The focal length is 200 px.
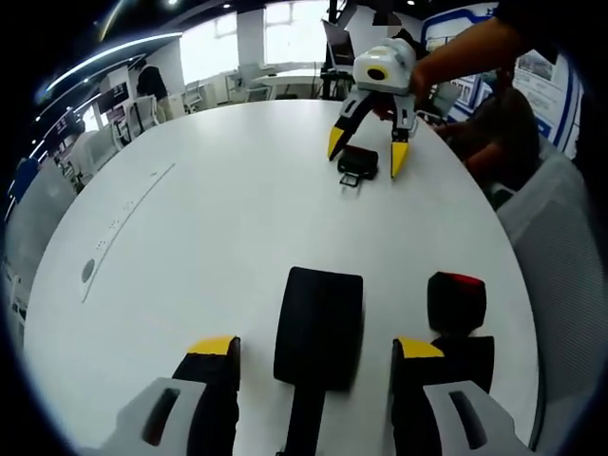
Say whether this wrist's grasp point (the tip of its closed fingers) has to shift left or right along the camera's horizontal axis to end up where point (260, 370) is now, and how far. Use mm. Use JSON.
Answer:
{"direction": "left", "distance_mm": 38}

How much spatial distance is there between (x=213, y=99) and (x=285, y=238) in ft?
16.193

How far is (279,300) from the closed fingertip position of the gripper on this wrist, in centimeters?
4.3

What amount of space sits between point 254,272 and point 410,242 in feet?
0.482

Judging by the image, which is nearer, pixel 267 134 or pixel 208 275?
pixel 208 275

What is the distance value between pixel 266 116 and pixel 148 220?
0.375 metres

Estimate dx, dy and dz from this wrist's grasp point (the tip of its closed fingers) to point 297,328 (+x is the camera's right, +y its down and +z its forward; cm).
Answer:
(-1.2, -1.0, -1.0)

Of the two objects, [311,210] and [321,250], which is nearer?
[321,250]

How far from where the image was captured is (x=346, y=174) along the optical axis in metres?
0.236

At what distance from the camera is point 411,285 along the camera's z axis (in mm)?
152

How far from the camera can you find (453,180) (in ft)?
0.847

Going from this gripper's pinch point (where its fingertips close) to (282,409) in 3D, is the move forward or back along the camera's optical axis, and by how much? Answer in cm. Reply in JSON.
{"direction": "back", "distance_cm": 2.0}

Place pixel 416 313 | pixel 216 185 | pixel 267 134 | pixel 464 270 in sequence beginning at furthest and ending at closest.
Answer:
pixel 267 134
pixel 216 185
pixel 464 270
pixel 416 313

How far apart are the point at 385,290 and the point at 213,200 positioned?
0.677 ft

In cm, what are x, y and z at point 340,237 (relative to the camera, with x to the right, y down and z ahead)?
(2.6, -0.4, 18.2)

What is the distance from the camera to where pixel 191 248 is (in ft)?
0.565

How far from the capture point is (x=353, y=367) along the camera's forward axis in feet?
0.376

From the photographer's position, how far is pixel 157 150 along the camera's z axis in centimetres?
35.1

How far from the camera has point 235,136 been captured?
34.0cm

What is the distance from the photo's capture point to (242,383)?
10.5 cm

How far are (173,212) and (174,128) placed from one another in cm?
50.3

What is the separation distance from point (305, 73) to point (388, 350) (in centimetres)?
226.6

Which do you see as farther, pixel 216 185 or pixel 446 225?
pixel 216 185

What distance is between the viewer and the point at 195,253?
169 mm

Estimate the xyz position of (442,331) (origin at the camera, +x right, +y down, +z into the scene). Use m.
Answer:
(0.101, 0.069, 0.121)

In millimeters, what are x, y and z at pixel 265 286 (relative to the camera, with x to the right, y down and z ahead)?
(-37, 34, 152)

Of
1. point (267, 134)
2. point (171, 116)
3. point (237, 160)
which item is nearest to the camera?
point (237, 160)
